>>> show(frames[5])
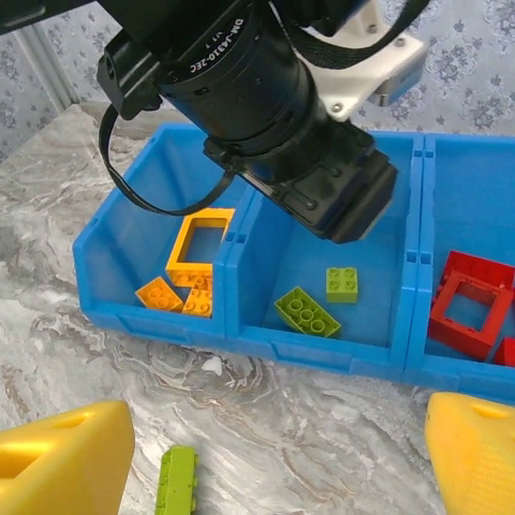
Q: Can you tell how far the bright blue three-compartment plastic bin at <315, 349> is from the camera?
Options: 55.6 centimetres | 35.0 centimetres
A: 35.0 centimetres
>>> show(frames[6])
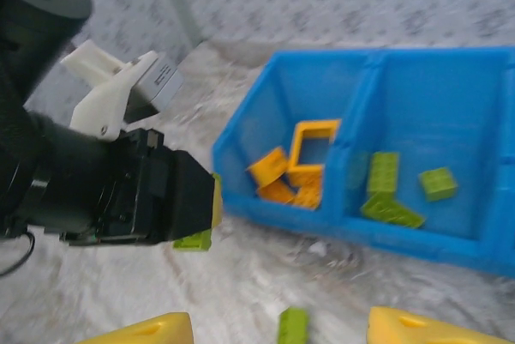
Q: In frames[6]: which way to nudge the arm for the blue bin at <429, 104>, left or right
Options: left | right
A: right
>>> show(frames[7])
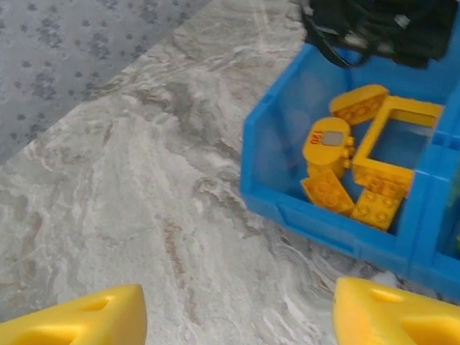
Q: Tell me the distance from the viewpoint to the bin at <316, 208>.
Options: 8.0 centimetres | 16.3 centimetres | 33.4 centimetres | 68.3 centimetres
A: 33.4 centimetres
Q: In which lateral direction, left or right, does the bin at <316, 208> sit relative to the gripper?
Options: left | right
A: right
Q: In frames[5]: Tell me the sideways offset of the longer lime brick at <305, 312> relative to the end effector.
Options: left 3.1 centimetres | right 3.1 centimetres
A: right 3.1 centimetres
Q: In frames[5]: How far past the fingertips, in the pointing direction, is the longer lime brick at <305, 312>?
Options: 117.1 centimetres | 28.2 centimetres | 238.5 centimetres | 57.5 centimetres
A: 28.2 centimetres
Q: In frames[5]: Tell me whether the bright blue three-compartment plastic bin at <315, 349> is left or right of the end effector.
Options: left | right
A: right
